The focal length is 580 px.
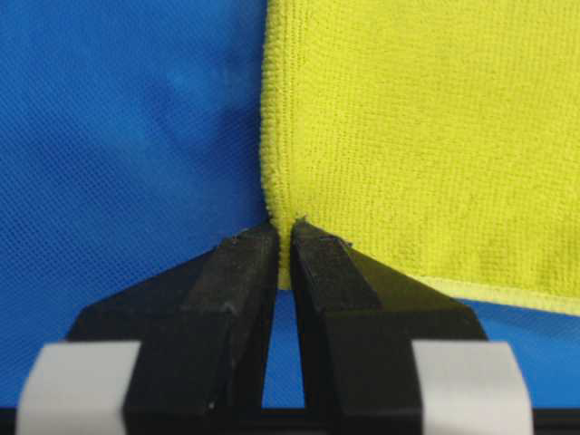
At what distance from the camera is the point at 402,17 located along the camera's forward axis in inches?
6.40

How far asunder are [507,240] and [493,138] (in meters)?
0.030

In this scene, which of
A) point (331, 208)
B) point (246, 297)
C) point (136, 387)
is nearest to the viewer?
point (136, 387)

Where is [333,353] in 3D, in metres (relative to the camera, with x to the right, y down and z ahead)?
(0.008, 0.020, 0.081)

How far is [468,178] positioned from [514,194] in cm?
1.4

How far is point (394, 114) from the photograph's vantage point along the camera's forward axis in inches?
6.45

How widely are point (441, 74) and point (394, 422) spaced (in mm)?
118

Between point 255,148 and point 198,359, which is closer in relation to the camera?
point 198,359

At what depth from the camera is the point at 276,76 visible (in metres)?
0.153

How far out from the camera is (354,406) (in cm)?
7.2

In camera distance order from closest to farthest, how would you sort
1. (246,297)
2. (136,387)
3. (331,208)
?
(136,387), (246,297), (331,208)

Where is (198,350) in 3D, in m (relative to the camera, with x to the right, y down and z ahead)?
(-0.011, 0.019, 0.079)

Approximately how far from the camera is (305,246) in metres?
0.132

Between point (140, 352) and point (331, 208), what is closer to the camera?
point (140, 352)

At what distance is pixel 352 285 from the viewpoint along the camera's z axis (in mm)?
105

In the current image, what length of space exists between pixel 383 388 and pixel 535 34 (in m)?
0.131

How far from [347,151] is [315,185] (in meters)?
0.013

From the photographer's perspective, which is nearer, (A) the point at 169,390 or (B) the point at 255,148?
(A) the point at 169,390

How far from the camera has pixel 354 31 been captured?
0.528ft

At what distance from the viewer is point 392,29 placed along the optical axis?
163 millimetres

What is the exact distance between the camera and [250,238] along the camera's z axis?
0.450 ft

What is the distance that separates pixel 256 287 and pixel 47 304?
0.258ft

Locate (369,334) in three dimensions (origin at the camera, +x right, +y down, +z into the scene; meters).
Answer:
(0.013, 0.018, 0.084)
